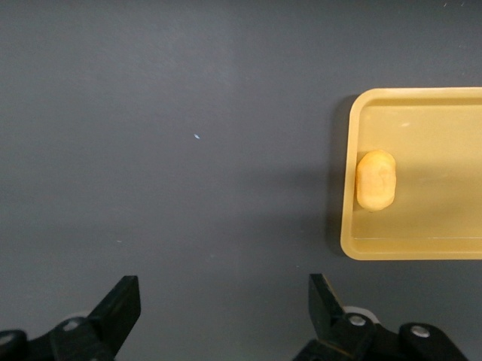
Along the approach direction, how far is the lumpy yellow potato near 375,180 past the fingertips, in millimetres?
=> 249 millimetres from the fingertips.
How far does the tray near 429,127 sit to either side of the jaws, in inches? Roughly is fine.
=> Close to 11 inches right.
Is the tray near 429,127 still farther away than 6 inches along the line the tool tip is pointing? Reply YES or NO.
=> YES
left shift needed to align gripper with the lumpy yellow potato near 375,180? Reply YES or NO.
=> NO
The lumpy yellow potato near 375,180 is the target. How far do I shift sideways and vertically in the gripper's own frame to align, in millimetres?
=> The gripper should go 195 millimetres right and 46 millimetres up.
